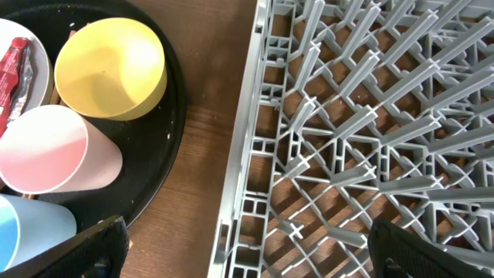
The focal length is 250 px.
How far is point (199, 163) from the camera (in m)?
0.296
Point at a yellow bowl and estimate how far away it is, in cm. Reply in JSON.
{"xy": [110, 69], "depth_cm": 31.9}
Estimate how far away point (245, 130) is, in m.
0.203
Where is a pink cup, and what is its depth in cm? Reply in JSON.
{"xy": [60, 157], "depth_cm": 25.9}
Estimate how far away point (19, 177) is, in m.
0.213
